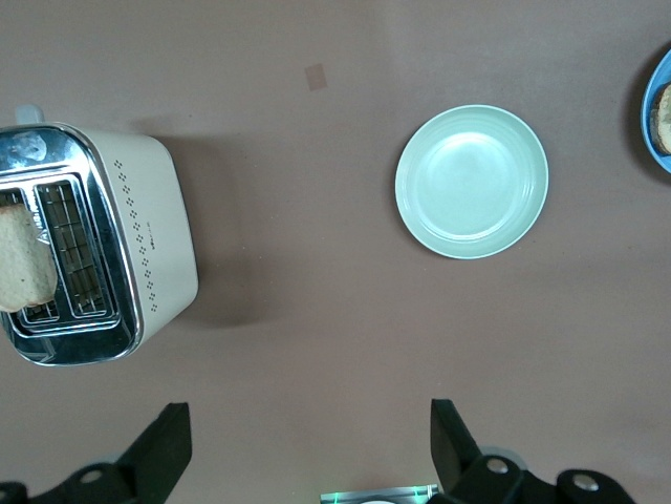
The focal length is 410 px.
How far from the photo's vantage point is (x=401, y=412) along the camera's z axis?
63.7 cm

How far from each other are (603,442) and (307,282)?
0.529 m

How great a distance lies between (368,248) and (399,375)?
0.205 m

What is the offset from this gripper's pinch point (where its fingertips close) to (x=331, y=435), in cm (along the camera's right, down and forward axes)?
(-0.1, 22.5, 48.7)

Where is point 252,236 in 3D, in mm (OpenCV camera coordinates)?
(-125, -28, 583)

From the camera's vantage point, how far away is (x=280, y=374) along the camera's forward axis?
630 millimetres

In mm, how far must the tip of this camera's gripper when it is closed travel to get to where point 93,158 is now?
355

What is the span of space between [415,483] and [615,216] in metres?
0.512

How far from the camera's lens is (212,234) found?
0.584m

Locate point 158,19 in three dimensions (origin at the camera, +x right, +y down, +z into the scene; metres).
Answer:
(-0.234, -0.307, 0.523)

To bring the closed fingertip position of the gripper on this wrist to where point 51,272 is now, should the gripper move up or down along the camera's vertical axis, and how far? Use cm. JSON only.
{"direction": "up", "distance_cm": 4.5}

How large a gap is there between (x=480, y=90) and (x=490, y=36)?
66mm

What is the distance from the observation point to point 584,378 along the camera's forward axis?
61.1 centimetres

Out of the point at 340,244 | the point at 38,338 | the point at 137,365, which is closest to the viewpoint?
the point at 38,338

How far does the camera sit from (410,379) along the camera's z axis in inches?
24.56

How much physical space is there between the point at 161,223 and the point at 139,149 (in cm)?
8.9

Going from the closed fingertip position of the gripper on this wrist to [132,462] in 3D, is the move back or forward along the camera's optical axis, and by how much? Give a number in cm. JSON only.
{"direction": "back", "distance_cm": 5.0}

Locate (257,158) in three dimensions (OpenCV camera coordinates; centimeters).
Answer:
(-11.2, -13.5, 55.8)

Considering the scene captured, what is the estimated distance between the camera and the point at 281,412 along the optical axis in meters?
0.645

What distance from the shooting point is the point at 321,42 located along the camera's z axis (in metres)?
0.522

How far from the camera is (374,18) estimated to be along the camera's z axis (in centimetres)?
51.3

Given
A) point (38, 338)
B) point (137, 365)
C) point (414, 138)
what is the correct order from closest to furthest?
point (38, 338) < point (414, 138) < point (137, 365)

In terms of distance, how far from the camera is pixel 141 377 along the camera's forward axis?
640 mm

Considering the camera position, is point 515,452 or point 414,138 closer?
point 414,138

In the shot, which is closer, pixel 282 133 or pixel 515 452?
pixel 282 133

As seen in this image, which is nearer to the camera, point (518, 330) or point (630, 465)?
point (518, 330)

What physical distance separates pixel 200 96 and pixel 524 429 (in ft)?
2.263
